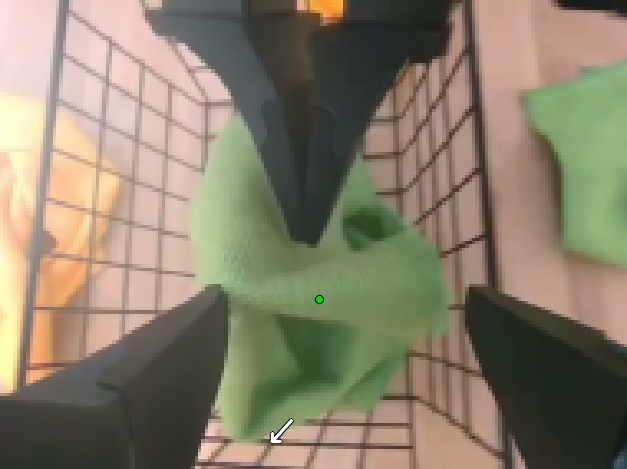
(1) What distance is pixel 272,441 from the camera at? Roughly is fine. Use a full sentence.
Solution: Pixel 272,441 is at a depth of 29 centimeters.
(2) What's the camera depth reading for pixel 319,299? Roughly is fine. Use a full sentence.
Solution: The scene depth at pixel 319,299 is 12 centimeters.
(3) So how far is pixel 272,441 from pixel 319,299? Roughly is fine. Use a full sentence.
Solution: A straight line from pixel 272,441 to pixel 319,299 would be 20 centimeters long.
